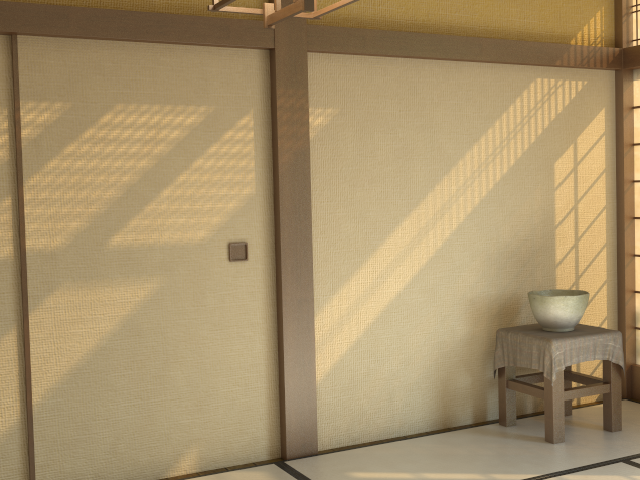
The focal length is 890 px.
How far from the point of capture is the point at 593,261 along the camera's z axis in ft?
19.3

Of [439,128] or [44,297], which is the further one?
[439,128]

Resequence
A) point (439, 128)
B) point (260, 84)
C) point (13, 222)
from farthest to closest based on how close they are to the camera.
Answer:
point (439, 128) → point (260, 84) → point (13, 222)

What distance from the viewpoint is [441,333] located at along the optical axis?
17.7 feet

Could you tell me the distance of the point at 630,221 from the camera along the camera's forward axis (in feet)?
19.4

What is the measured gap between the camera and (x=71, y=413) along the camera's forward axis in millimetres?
4481

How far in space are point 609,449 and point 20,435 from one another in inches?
120

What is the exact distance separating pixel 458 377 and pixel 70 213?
2.49 m

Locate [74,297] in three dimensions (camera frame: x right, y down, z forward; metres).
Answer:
(-1.19, 0.28, 4.47)

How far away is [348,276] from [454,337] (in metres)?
0.83

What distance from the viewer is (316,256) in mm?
5007

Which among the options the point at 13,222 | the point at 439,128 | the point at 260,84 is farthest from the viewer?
the point at 439,128

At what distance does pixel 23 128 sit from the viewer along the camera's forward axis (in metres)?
4.33

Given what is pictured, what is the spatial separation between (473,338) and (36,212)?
266 cm

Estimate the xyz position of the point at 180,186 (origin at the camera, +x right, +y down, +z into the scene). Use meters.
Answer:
(-0.72, -0.28, 4.67)

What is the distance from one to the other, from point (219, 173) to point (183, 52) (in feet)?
2.12

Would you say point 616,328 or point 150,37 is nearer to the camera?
point 150,37

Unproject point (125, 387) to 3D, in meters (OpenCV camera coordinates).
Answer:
(-0.98, 0.75, 4.59)

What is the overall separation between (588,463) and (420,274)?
1.44 metres

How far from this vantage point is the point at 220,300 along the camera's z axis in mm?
4785

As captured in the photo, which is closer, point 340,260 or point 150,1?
point 150,1

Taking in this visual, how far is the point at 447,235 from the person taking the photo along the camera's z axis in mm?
5375

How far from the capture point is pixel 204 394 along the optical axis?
4.77 m
